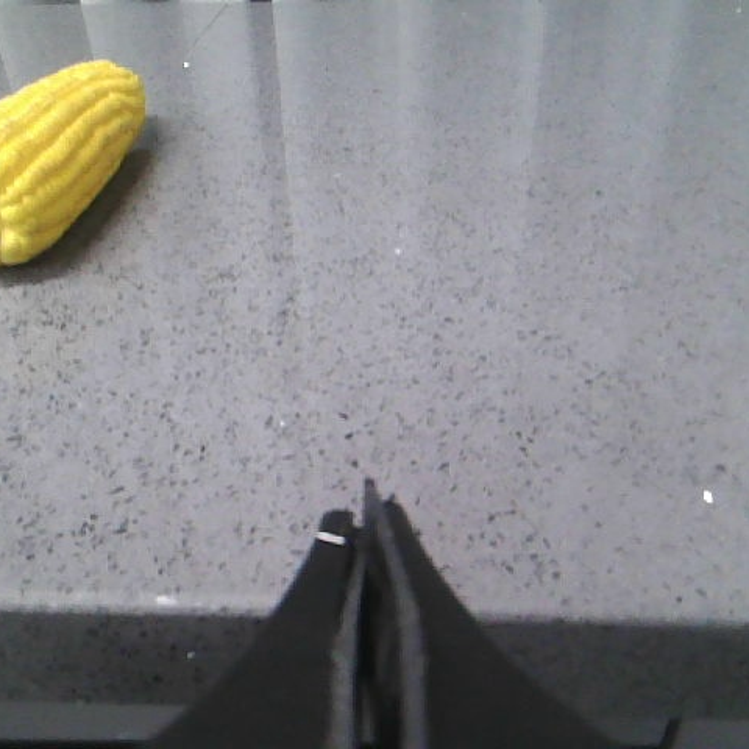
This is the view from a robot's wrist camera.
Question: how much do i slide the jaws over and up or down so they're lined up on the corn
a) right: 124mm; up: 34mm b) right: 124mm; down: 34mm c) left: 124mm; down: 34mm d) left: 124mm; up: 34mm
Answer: d

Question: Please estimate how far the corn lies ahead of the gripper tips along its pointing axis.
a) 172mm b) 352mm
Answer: a

